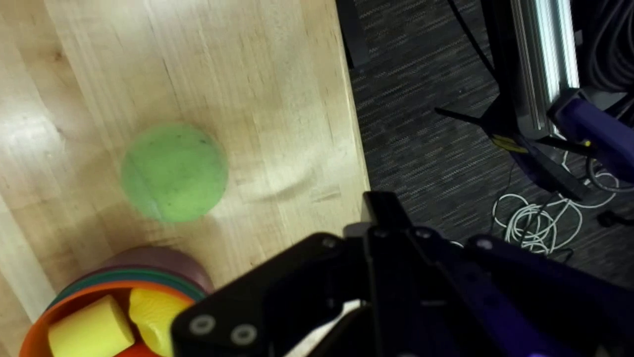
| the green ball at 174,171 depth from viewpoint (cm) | 25.0 |
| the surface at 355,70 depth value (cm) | 123.4 |
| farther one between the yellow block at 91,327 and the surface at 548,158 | surface at 548,158 |
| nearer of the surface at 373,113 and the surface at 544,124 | surface at 544,124 |
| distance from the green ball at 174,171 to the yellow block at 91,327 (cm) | 11.0 |
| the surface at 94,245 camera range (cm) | 27.3 |
